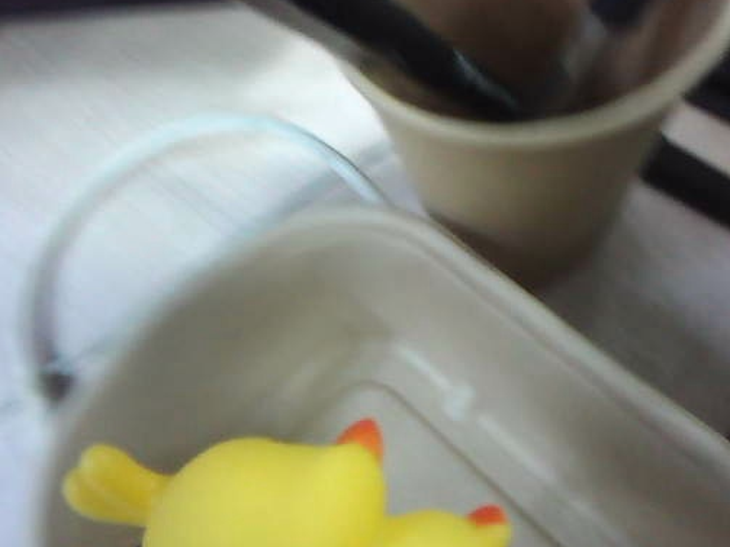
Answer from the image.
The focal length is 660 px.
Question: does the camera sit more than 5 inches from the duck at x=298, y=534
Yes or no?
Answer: No

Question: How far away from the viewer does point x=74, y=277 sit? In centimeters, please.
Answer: 22.5 centimeters

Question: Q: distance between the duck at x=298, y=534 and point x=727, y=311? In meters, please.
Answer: 0.143 meters

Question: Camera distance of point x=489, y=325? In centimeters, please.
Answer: 14.5 centimeters

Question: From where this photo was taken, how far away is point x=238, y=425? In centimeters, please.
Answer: 17.9 centimeters

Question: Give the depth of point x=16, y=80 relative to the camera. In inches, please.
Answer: 10.6 inches

